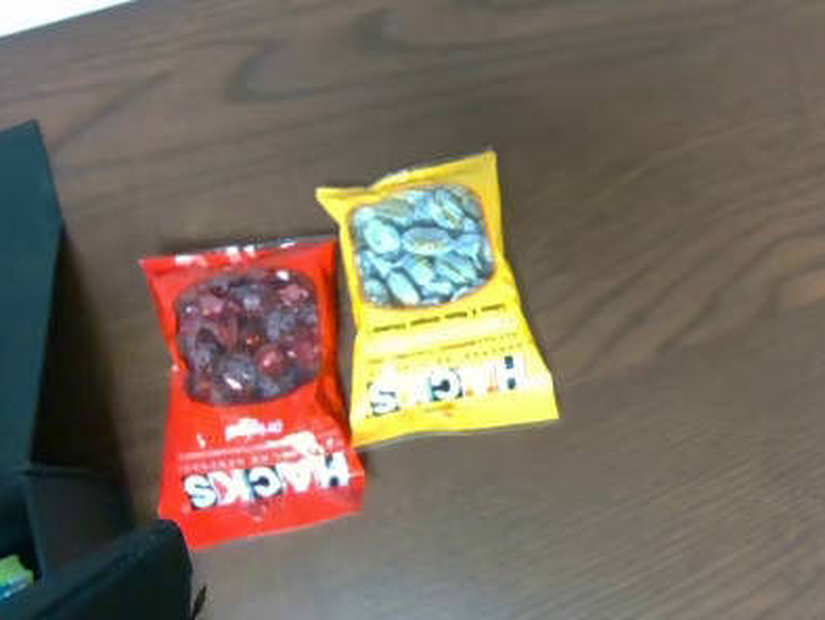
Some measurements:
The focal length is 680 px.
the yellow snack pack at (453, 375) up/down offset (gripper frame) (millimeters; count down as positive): 112
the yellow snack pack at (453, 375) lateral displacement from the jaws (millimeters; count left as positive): 33
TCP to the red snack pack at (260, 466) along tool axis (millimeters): 227
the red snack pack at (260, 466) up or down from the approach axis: down
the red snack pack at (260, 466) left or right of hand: left
